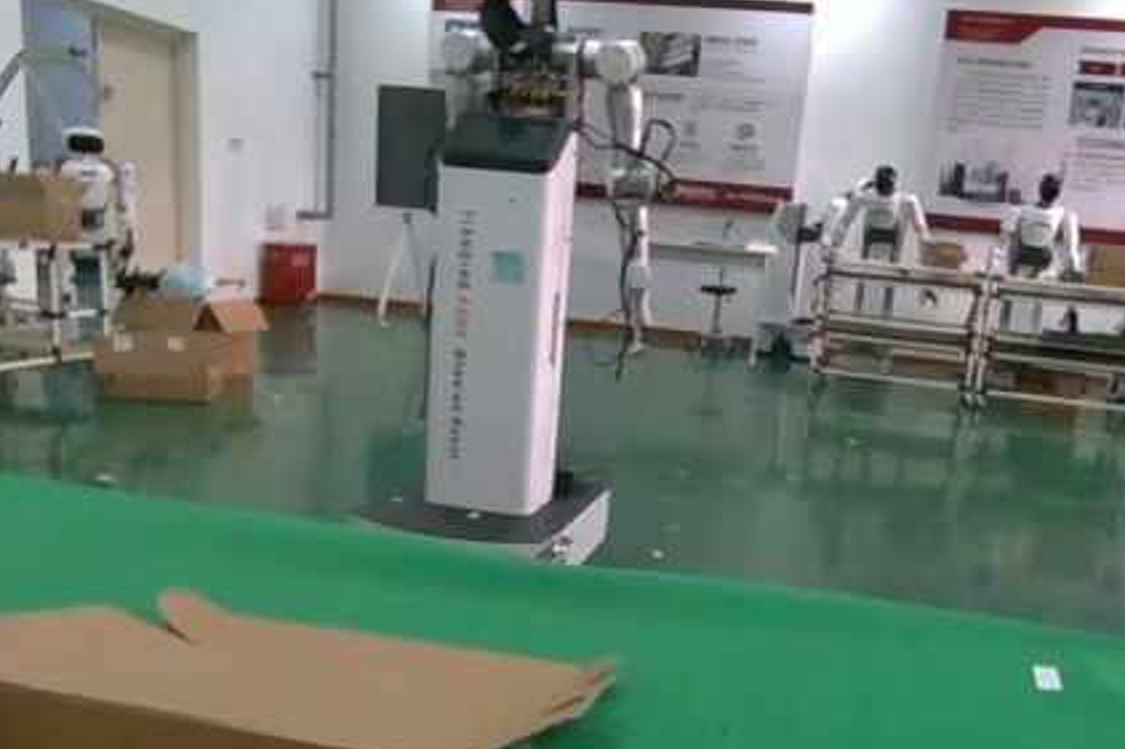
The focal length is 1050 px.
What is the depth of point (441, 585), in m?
0.787
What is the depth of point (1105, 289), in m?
5.597
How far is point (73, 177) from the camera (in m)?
4.925
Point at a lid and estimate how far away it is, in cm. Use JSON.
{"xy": [401, 699], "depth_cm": 56.8}
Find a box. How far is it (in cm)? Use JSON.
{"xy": [22, 206], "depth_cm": 477.6}
